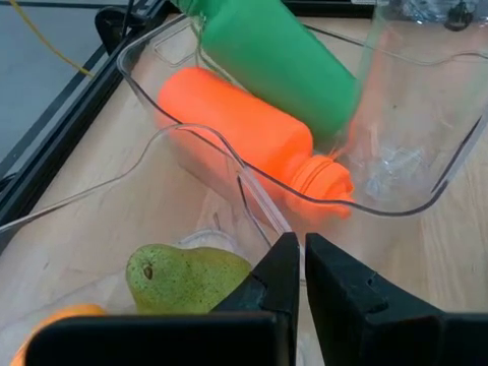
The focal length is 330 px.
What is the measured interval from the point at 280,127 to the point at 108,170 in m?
0.19

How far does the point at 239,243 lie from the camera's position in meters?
0.28

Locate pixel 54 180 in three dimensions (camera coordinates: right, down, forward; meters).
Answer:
(-0.190, -0.003, 0.345)

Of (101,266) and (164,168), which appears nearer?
(101,266)

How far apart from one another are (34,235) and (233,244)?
18.0cm

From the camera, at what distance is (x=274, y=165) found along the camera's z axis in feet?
0.79

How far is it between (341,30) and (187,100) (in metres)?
0.29

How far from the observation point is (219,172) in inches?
11.06

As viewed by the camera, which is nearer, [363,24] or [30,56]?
[363,24]

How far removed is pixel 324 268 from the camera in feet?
0.26

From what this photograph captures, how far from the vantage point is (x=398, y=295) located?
0.205ft

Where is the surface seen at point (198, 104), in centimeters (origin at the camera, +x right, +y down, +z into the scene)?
(-3.7, -6.6, 28.0)

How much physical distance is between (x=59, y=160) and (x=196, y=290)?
0.26 metres

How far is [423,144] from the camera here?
1.012ft

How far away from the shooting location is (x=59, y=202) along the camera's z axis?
0.33 metres

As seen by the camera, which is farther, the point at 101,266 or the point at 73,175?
the point at 73,175

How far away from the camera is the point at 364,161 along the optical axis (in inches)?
12.08
